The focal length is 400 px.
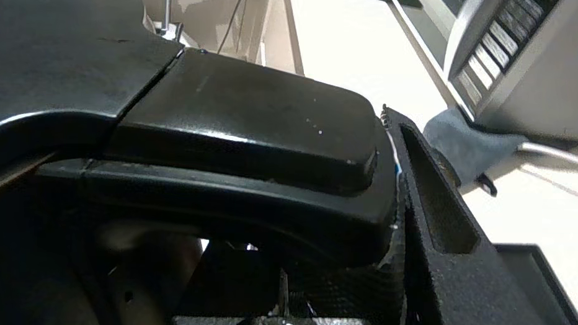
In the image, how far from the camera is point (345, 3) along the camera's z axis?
0.872 meters

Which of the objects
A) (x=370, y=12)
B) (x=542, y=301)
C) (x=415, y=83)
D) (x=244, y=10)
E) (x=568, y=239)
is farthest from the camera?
(x=244, y=10)

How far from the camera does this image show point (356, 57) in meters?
0.730

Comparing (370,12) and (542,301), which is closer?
(542,301)

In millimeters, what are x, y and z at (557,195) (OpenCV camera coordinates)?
(422, 52, 606)

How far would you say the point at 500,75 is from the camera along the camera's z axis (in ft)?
1.823

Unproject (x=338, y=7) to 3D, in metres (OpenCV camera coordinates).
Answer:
(0.108, -0.337, 0.850)

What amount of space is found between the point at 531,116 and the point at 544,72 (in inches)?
3.67

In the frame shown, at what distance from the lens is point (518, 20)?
52.3cm

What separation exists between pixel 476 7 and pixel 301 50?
29.1 centimetres

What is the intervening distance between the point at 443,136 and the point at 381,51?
0.268m

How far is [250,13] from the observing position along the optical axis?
5.103 ft

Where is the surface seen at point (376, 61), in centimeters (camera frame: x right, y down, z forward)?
(16.4, -18.9, 73.4)

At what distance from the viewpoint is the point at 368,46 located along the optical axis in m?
0.768

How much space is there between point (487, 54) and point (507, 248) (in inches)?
11.30

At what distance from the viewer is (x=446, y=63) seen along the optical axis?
0.665 metres

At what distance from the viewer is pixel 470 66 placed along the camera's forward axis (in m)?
0.616

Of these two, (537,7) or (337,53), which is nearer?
(537,7)

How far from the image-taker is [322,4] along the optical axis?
0.841 metres

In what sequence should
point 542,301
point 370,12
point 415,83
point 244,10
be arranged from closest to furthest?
point 542,301 < point 415,83 < point 370,12 < point 244,10

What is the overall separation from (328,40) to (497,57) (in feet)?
1.003

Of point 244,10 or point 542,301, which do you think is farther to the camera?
point 244,10

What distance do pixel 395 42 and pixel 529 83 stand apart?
308 millimetres
